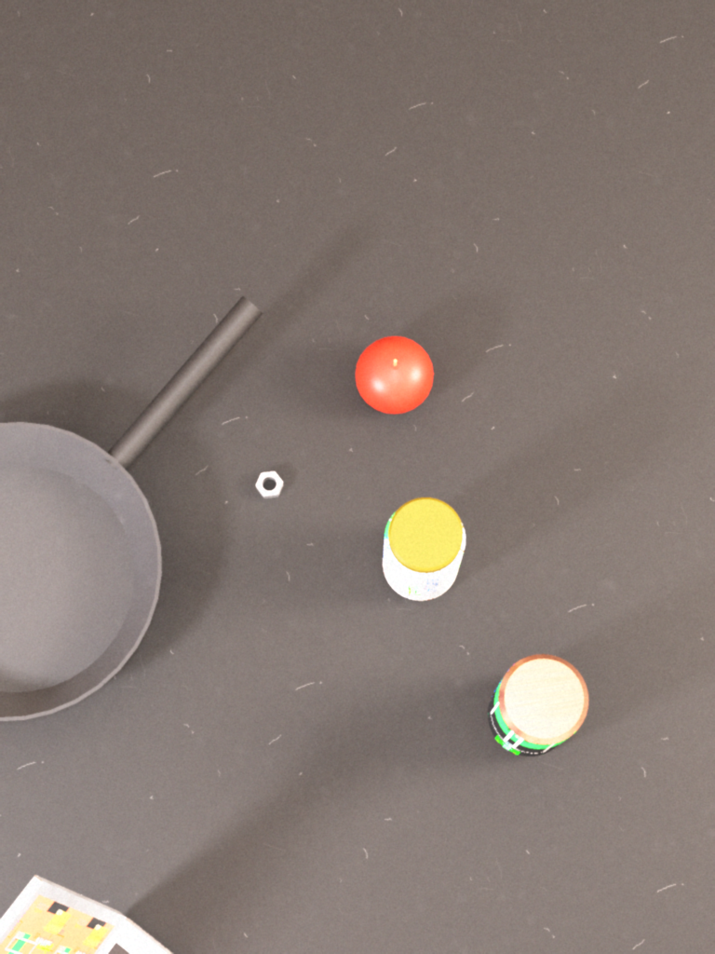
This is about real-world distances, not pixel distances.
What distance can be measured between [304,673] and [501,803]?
187 millimetres

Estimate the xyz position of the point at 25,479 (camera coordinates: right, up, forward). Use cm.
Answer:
(-27.3, -0.2, 143.6)

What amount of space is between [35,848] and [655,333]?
2.160ft

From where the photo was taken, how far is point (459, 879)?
136.4 centimetres

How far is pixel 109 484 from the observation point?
1416 mm

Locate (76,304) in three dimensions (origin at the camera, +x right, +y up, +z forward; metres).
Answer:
(-0.238, 0.146, 1.476)

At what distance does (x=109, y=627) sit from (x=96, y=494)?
0.11m

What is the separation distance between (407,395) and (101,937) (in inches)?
19.06

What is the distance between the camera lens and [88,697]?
1.40 meters

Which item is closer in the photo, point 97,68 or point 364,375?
point 364,375

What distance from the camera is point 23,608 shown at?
4.628ft

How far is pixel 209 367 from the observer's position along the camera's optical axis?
1400 millimetres

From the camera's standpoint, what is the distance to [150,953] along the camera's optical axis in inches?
52.75

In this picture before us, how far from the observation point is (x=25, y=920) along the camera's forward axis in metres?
1.19

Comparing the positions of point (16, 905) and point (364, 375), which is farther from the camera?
point (364, 375)

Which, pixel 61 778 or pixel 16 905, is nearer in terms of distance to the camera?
pixel 16 905

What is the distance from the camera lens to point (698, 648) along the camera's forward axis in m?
1.41
